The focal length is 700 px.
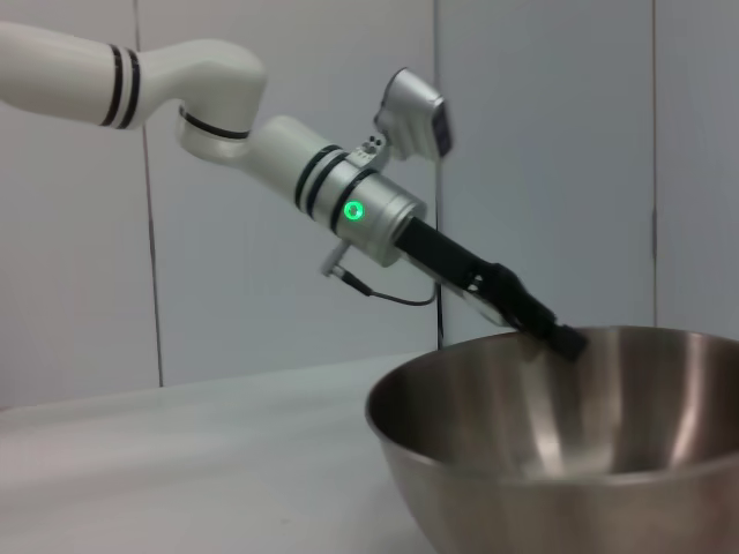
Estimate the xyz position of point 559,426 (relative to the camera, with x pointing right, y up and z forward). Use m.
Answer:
(0.122, -0.099, 0.472)

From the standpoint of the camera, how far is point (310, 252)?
959 mm

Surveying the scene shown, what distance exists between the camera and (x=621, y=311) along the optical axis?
2.448 feet

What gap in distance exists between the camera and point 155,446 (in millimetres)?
658

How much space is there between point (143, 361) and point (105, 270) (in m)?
0.122

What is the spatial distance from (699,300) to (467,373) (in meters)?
0.298

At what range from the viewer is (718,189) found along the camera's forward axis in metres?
0.628

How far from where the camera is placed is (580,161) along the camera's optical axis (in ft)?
2.565

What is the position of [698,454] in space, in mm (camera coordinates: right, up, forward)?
(192, -105, 422)

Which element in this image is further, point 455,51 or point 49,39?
point 455,51

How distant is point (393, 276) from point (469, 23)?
36.2cm

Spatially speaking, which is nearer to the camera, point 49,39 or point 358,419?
point 49,39

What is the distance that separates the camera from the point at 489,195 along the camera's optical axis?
3.073 feet

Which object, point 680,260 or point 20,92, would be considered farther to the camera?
point 680,260

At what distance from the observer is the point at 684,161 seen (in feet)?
2.160

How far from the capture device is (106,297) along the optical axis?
0.849m

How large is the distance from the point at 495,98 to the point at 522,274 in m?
0.230

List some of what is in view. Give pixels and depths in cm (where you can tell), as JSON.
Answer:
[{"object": "thin cable", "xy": [409, 302]}, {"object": "bowl", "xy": [555, 451], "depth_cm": 46.6}]
